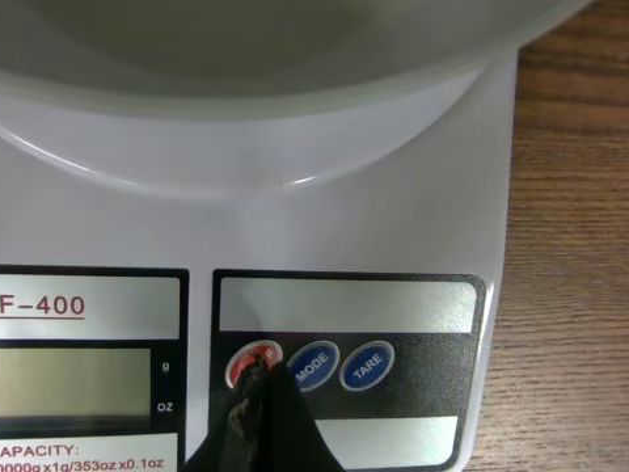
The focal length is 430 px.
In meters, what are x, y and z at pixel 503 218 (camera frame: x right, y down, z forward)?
(0.048, -0.004, 0.112)

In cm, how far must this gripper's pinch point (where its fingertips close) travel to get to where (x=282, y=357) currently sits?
1.1

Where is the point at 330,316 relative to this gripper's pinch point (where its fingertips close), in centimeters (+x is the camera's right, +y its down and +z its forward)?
(1.4, -1.4, 1.0)

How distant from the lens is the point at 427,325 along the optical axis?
11.1cm

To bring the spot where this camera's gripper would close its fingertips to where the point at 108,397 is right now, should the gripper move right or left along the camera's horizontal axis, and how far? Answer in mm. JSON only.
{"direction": "left", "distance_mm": 39}

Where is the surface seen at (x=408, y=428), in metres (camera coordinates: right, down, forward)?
(0.025, 0.051, 0.115)

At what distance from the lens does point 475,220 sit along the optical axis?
0.110m

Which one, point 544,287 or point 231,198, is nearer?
point 231,198

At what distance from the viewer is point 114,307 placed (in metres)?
0.093

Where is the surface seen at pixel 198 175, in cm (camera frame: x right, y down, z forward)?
(-2.5, -1.3, 9.1)

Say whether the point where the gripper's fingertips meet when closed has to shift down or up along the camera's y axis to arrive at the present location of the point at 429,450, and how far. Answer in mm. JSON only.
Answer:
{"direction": "down", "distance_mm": 24}

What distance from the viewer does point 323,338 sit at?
10.6cm

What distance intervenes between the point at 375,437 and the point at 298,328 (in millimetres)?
38

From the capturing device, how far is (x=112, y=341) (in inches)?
3.72

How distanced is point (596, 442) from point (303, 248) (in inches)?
4.96

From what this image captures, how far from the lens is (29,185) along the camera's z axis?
85 millimetres

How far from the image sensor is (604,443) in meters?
0.150

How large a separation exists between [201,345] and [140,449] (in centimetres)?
3.1

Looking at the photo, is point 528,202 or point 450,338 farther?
point 528,202

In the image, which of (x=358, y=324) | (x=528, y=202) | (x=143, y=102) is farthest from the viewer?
(x=528, y=202)

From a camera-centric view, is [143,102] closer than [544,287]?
Yes

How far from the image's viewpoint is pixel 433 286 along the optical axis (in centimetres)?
11.0

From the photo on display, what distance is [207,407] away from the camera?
10.2 centimetres

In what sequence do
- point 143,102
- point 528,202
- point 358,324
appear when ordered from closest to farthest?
point 143,102, point 358,324, point 528,202

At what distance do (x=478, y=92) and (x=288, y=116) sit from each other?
0.049 metres

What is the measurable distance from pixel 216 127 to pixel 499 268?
3.11 inches
